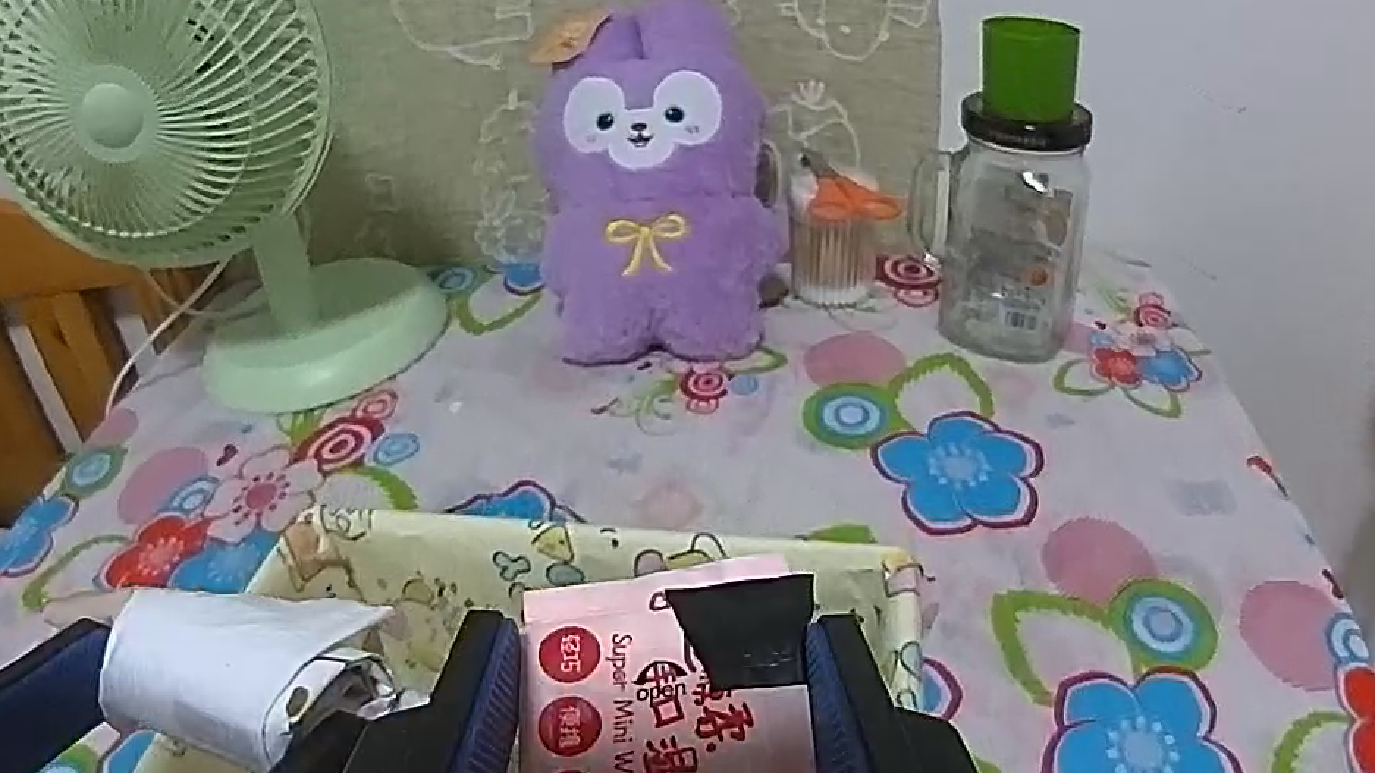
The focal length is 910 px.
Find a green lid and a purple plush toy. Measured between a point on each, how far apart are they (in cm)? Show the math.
Green lid: pixel (1029, 53), depth ≈ 39.4 cm
Purple plush toy: pixel (662, 245), depth ≈ 48.2 cm
Gap across the image ≈ 20.0 cm
Depth gap = 48.2 − 39.4 = 8.8 cm
Total distance = √(gap across the image² + depth gap²) = √(20.0² + 8.8²) = 21.9 cm
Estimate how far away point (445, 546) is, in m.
0.268
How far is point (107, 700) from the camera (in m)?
0.128
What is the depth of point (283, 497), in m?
0.443
